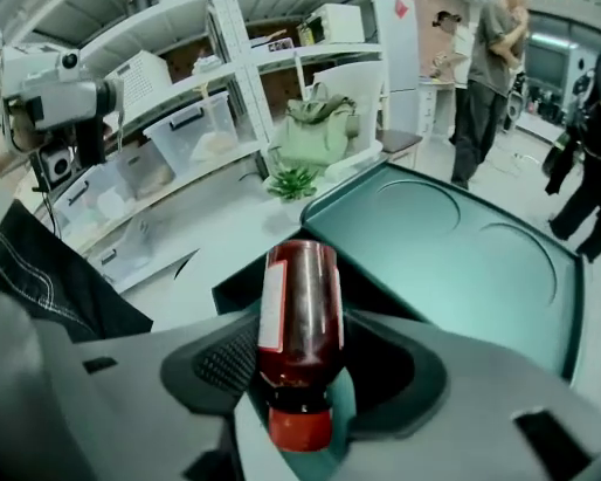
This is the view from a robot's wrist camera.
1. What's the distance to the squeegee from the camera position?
I don't see the squeegee anywhere in the frame.
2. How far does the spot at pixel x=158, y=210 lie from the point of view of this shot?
That's 133.6 cm.
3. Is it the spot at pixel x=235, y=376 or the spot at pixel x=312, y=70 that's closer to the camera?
The nearer one is the spot at pixel x=235, y=376.
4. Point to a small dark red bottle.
x=301, y=320
